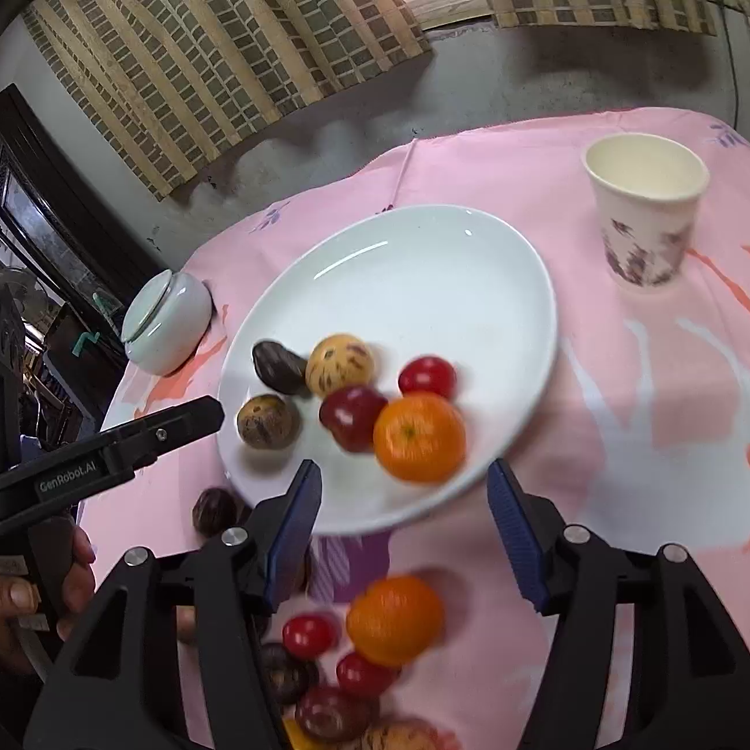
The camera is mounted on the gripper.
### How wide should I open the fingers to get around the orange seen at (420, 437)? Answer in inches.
1.8 inches.

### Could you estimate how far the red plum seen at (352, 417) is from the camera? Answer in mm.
184 millimeters.

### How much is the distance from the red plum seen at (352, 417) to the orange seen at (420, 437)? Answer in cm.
4.2 centimeters.

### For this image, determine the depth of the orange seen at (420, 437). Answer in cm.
16.2 centimeters.

